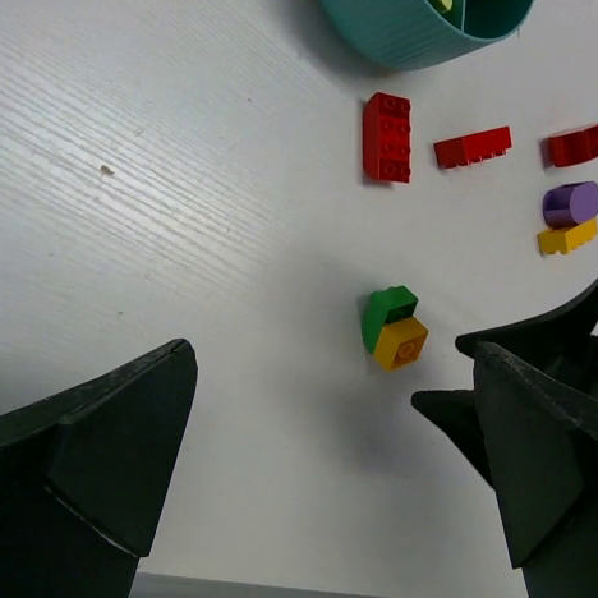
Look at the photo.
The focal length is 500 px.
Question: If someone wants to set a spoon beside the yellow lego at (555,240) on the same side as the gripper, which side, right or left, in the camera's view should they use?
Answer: left

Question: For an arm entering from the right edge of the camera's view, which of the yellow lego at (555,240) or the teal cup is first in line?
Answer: the yellow lego

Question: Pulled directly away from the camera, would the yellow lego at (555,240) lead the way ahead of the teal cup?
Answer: yes

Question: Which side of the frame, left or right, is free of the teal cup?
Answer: left

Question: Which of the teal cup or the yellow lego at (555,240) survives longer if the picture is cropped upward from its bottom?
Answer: the teal cup

